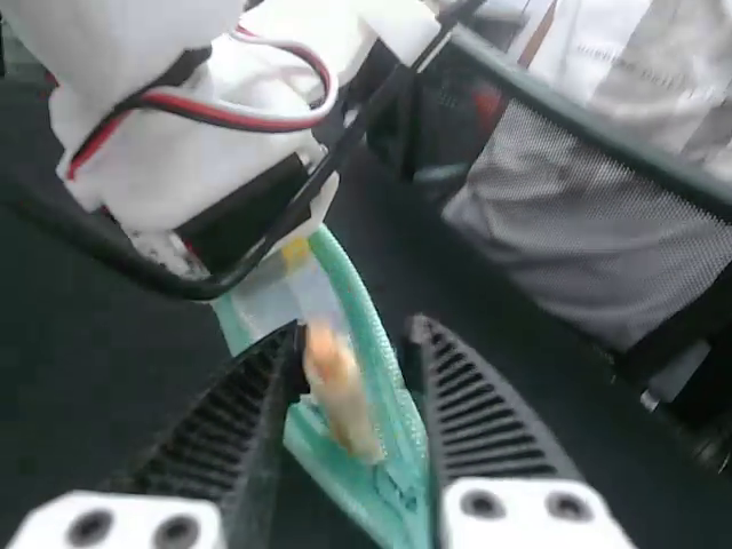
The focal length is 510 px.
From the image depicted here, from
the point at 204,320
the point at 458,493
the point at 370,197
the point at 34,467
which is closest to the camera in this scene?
the point at 458,493

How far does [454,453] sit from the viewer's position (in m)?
0.090

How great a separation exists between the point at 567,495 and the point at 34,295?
33.1cm

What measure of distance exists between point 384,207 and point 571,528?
44.2 cm

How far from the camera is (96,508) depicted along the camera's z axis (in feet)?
0.241

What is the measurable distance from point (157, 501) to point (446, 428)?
0.049 meters

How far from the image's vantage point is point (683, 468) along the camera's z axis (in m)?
0.379

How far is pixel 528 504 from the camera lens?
0.247ft

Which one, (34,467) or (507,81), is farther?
(507,81)

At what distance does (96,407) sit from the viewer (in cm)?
27.5

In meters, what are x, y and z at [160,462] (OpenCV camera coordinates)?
(-0.037, 0.032, 0.087)

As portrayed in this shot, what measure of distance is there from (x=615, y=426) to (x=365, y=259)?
0.762ft

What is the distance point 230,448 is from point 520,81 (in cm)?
39.8

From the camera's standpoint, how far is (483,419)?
0.097 m

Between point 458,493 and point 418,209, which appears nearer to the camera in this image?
point 458,493

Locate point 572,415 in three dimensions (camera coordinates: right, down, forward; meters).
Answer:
(0.141, 0.104, 0.382)

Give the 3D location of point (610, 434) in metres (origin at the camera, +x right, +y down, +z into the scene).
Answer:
(0.168, 0.117, 0.381)

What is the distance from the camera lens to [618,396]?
0.413 m

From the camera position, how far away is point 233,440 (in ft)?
0.305

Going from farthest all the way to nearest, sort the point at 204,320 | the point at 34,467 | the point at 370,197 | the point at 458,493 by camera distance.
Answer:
the point at 370,197 → the point at 204,320 → the point at 34,467 → the point at 458,493

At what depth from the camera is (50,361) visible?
0.935ft

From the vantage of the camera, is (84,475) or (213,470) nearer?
(213,470)

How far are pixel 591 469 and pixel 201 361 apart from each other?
267mm
